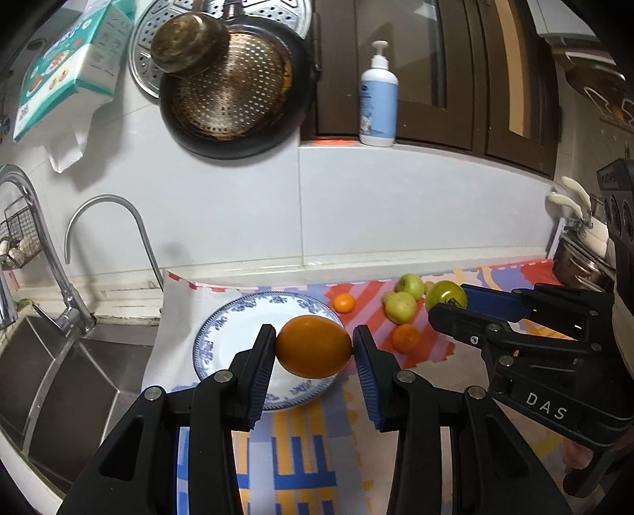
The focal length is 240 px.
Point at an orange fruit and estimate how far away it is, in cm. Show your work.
Location: (313, 347)
Edges: (277, 335), (349, 359)
Span in the image = √((349 - 277)² + (359 - 335)²) = 76 px
Physical span ≈ 3.6 cm
Depth = focal length × physical span / span in the image = 240 × 3.6 / 76 = 11.4 cm
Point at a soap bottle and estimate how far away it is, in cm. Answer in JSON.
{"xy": [379, 84], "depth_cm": 28.0}
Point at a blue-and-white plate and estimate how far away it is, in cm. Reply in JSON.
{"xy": [230, 331], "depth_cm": 34.8}
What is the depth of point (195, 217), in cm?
36.4
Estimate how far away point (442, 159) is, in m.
0.34
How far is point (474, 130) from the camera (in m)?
0.37
